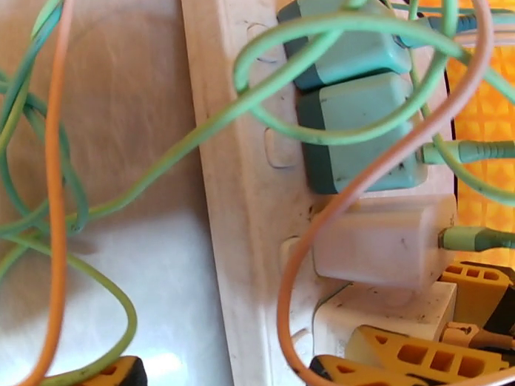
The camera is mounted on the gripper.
### Once the picture is given a quarter turn to the right, is the plug seen at (349, 106) positioned higher or lower than the white plastic power strip seen at (260, 201)?
lower

### To make the plug seen at (349, 106)'s bounding box enclose the white plastic power strip seen at (260, 201) as well, do you extend it on the left or right side?
left

### Using top-left origin pixel coordinates, which of the plug seen at (349, 106) or the white plastic power strip seen at (260, 201) has the minimum vertical coordinate?
the plug

